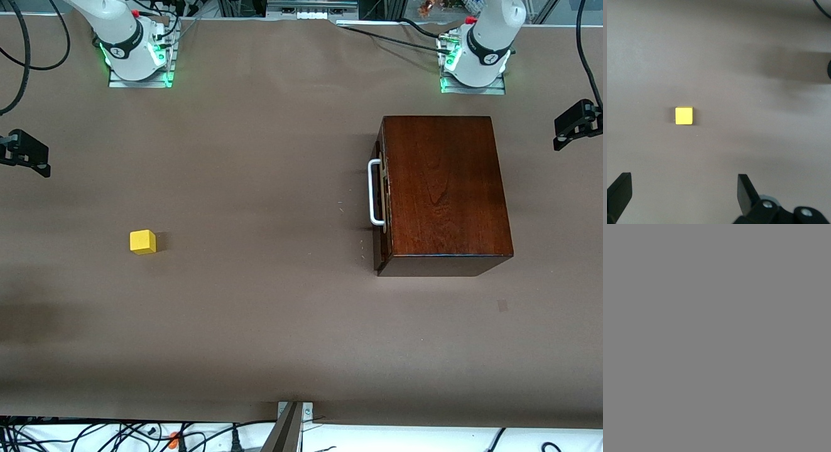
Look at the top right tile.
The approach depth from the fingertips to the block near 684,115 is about 37.5 centimetres.
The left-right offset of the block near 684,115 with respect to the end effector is 2.6 centimetres to the left.
